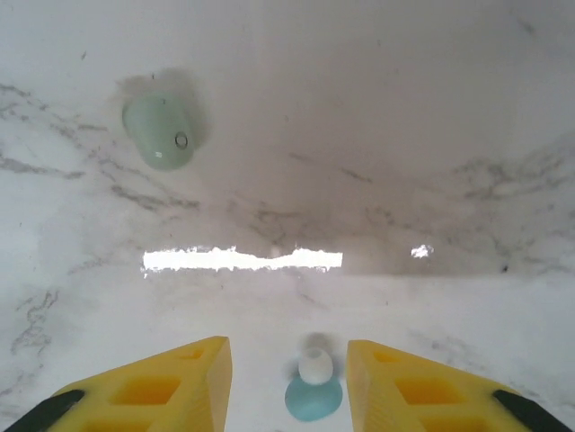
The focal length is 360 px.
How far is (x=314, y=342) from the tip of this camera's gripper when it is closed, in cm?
3.7

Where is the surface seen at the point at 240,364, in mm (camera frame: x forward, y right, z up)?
(136, -18, -56)

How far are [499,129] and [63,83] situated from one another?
0.125 metres

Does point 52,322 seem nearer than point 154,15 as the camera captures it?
No

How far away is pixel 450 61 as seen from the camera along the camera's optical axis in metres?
0.090

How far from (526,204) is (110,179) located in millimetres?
126

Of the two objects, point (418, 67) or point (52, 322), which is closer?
point (418, 67)

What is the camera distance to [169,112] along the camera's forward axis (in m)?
0.095

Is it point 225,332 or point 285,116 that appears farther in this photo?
point 225,332

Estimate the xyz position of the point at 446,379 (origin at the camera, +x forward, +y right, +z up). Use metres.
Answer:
(0.069, 0.031, -0.031)

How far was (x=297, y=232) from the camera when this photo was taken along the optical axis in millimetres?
113

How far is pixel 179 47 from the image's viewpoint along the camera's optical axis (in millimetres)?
97

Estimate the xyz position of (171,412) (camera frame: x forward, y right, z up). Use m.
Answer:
(0.057, -0.019, -0.032)

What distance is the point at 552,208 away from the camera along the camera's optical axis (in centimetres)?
10.0

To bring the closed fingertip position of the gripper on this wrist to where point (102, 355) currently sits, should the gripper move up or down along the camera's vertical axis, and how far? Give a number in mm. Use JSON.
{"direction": "down", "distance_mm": 20}

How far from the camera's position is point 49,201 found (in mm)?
120

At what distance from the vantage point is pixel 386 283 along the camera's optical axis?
116mm

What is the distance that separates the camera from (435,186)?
102 millimetres

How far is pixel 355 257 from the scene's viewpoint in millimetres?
114

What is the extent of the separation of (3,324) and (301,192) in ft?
0.445

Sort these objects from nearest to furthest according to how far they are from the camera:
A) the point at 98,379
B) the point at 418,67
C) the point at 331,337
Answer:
the point at 98,379 → the point at 418,67 → the point at 331,337

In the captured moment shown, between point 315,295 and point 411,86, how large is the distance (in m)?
0.071

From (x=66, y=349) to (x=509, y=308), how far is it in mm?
167

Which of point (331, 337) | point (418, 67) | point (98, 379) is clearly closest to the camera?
point (98, 379)

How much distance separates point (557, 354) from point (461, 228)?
58 mm

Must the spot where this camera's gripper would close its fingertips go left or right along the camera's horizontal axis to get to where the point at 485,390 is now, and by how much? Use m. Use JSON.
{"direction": "right", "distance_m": 0.036}

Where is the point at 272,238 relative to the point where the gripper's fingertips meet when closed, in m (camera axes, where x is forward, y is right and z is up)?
(0.022, -0.005, 0.029)
